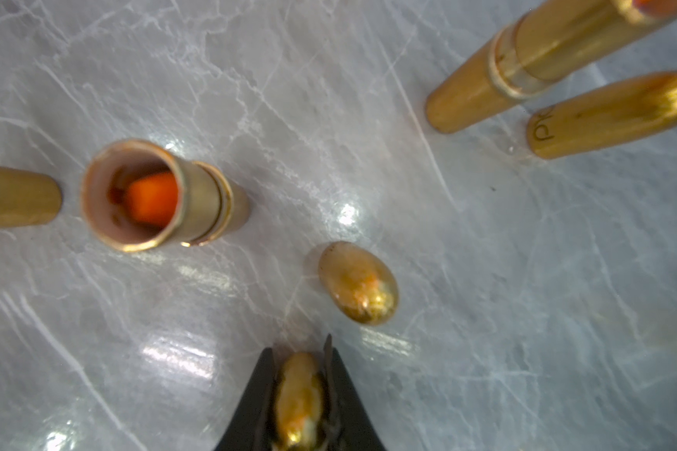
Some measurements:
In the image from the wrist camera, what shift lines the gripper up on the loose cap near (357, 284)?
Right by 1.4 centimetres, then up by 4.4 centimetres
what sideways move puts the gripper in line with the small rounded gold cap near (298, 394)?
Left by 0.1 centimetres
